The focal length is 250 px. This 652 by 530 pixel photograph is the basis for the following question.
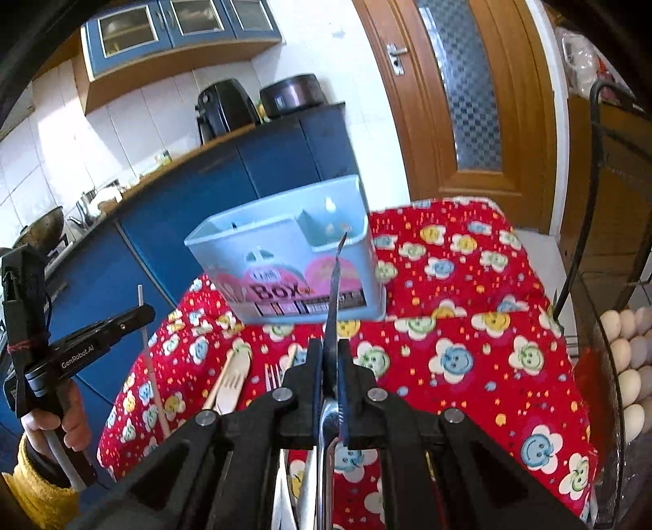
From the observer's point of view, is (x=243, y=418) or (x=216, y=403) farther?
(x=216, y=403)

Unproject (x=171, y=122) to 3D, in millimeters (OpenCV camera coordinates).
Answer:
(-772, -799, 867)

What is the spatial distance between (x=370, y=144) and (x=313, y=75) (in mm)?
518

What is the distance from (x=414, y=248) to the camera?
0.336 metres

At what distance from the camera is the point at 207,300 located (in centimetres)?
40.0

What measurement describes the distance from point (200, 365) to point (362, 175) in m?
1.431

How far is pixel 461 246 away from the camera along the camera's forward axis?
304 millimetres

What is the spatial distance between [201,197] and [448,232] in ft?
2.222

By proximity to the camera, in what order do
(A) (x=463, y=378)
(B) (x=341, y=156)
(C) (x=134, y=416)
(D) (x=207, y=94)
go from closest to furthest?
(A) (x=463, y=378), (C) (x=134, y=416), (D) (x=207, y=94), (B) (x=341, y=156)

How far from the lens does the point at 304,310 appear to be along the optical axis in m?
0.263

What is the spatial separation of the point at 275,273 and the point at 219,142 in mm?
669

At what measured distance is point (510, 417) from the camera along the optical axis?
0.128 metres

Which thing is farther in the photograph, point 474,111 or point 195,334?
point 474,111

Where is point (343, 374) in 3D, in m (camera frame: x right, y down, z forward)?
(0.006, 0.035, 0.091)

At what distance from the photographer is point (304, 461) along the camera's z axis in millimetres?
164

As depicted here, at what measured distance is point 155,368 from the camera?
29.5 cm

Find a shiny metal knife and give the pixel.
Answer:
[335,285]

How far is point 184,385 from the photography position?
0.261 metres
